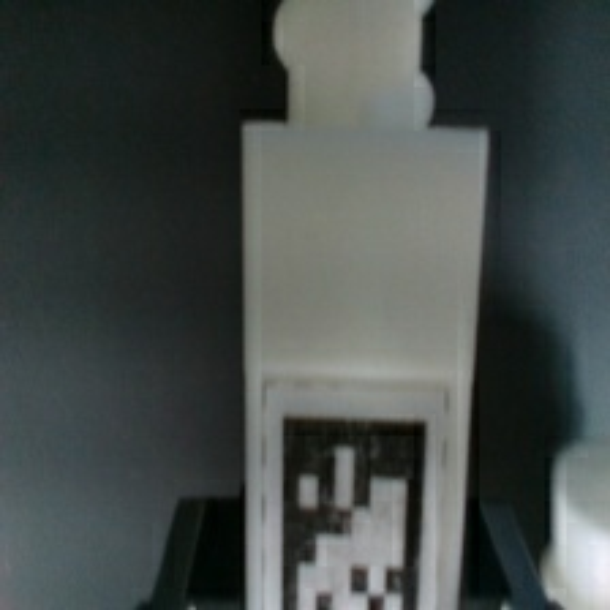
the spot at pixel [162, 382] camera distance (mm)	117
direct distance the spot at pixel [167, 227]–the spot at pixel [499, 450] (mm)	95
the spot at pixel [167, 227] depth from viewpoint (mm)	110
the spot at pixel [499, 450] range from camera (mm)	119
